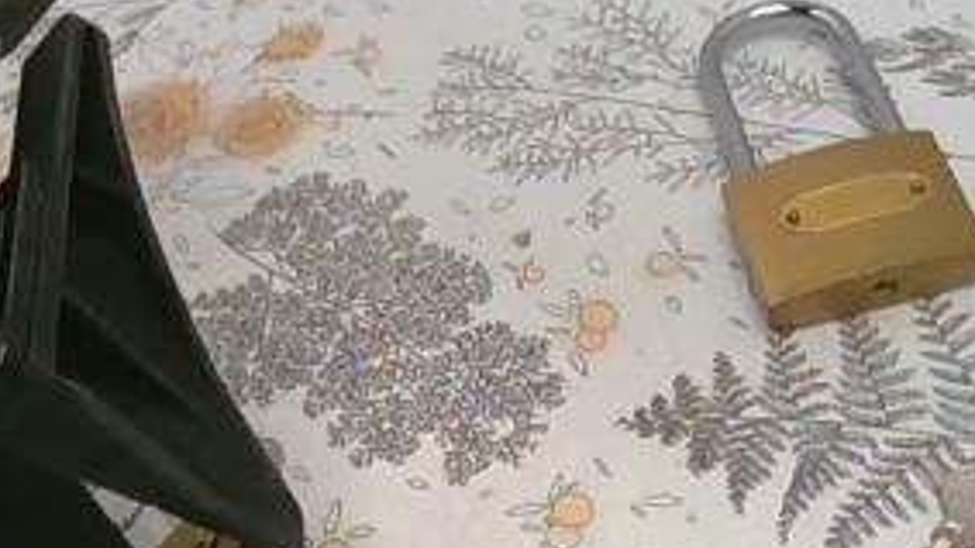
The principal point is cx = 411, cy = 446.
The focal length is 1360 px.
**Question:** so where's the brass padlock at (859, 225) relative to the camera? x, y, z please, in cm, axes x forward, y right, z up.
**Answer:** (34.1, 11.3, 5.6)

